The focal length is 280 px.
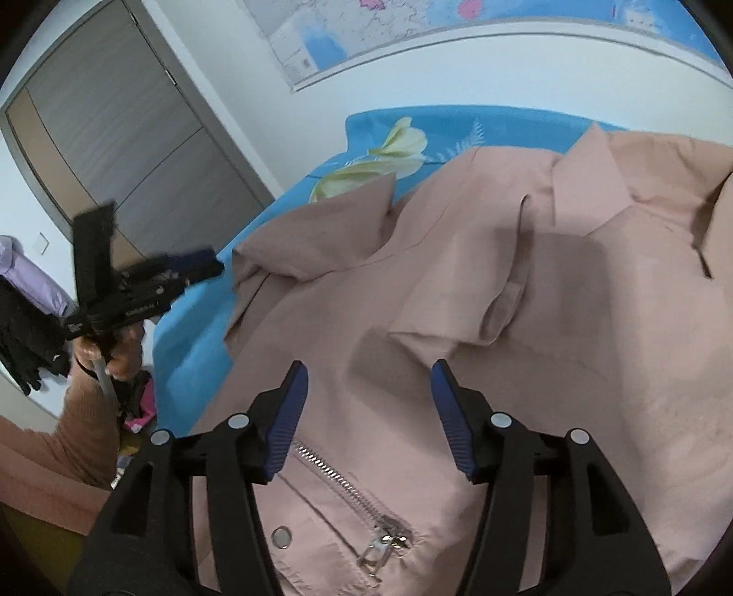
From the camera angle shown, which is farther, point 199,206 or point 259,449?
point 199,206

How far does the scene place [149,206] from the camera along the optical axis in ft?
3.128

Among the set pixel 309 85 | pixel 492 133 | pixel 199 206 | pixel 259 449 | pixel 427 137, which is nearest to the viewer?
pixel 259 449

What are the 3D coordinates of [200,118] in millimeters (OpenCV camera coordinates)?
(-748, -796, 900)

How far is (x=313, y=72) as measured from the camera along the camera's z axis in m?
0.447

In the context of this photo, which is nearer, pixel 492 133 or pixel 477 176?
pixel 477 176

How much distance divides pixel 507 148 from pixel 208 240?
4.426ft

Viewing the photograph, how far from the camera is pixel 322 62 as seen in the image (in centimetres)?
40.3

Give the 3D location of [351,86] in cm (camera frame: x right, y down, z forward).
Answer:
(-3.3, -39.8, 42.4)

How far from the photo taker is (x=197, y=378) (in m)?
0.257

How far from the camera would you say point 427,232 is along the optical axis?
202mm

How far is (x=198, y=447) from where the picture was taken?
0.063m

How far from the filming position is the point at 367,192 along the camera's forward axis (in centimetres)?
24.3

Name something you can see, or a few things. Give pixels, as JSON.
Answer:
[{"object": "grey sliding door", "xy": [128, 138]}, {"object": "zipper", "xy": [348, 486]}, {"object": "pink zip-up jacket", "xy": [527, 284]}]

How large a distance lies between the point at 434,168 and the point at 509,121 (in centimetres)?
12.0

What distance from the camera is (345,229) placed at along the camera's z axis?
0.749 ft

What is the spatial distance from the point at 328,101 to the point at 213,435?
64.2cm

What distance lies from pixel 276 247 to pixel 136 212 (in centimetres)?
126.2
